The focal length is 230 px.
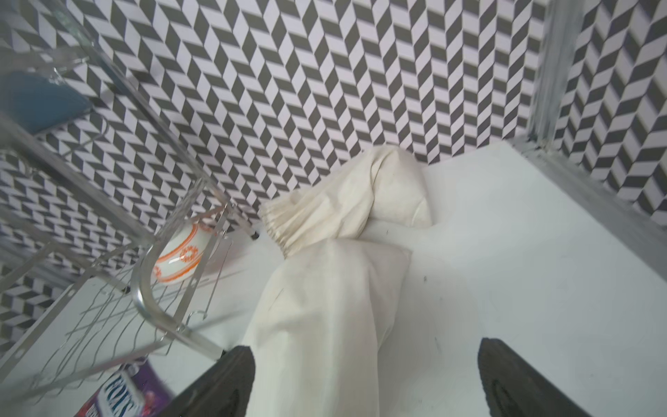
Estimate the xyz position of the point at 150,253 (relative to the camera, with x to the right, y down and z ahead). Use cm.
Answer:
(-22.1, 4.0, 26.2)

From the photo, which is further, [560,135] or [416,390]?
[560,135]

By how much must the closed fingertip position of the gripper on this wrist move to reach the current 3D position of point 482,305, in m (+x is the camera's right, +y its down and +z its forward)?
(0.148, 0.043, 0.168)

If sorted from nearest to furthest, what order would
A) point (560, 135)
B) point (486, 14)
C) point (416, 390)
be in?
point (416, 390) < point (486, 14) < point (560, 135)

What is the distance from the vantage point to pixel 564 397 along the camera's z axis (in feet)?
0.201

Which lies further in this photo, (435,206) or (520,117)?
(520,117)

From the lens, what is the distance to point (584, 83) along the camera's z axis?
0.342 m

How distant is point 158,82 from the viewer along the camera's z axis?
0.378 m

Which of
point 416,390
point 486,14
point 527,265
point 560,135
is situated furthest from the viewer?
point 560,135

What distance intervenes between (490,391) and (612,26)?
44.9cm

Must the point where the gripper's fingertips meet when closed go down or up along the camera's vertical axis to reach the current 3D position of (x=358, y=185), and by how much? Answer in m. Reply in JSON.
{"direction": "up", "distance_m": 0.093}

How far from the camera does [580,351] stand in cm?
21.2

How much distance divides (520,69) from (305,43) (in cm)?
35.5

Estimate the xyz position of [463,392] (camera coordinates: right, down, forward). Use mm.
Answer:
(109, 154, 218)

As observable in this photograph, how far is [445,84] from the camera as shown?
398 mm

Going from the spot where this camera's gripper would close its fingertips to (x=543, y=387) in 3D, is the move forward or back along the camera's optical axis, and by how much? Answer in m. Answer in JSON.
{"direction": "back", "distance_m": 0.030}

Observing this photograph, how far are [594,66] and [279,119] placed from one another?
47.6 cm

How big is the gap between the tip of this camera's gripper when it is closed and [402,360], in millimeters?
190

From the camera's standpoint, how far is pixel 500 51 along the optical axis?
0.372 metres

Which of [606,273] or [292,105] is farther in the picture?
[292,105]

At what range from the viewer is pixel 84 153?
1.434 feet

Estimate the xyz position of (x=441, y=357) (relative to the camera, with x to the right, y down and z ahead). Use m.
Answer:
(0.098, 0.136, 0.241)

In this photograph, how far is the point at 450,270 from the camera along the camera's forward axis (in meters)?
0.303

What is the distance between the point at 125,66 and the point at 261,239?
33.3cm

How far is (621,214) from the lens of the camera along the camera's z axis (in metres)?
0.290

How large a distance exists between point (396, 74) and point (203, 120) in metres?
0.346

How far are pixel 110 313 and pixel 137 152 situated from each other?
30.1 cm
